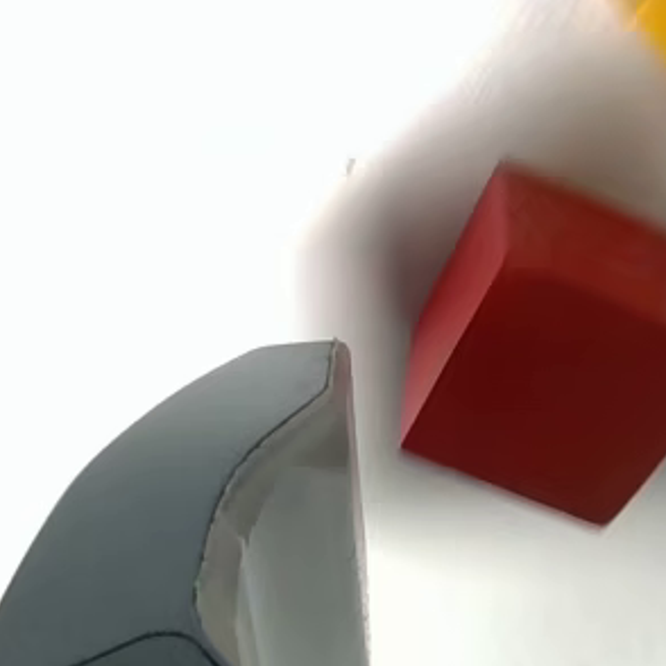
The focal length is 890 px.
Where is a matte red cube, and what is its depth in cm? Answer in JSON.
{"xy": [576, 340], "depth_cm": 13.2}
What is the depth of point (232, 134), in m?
0.16
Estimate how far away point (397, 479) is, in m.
0.20
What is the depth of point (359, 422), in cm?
19.5
